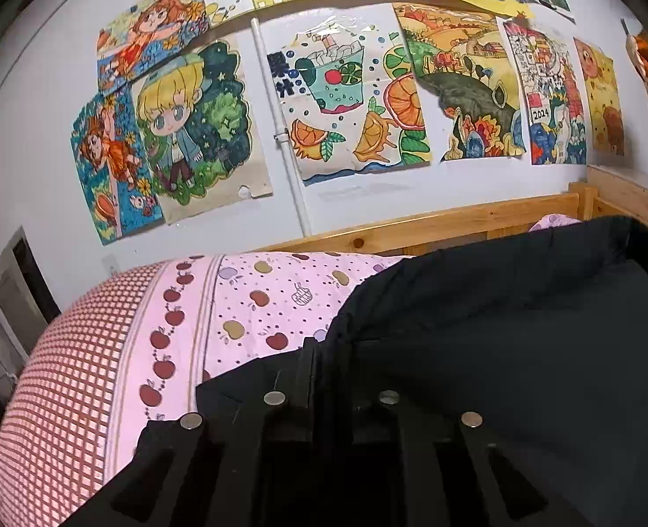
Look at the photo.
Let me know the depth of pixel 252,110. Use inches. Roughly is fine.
About 17 inches.
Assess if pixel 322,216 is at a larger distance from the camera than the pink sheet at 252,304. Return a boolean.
true
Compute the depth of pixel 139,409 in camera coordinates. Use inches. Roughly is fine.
Around 6 inches.
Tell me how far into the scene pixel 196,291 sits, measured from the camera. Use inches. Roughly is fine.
10 inches.
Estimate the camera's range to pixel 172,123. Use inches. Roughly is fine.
About 17 inches from the camera.
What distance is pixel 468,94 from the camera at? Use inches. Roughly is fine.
16 inches from the camera.
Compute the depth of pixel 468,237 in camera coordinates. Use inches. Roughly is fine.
It's about 19 inches away.
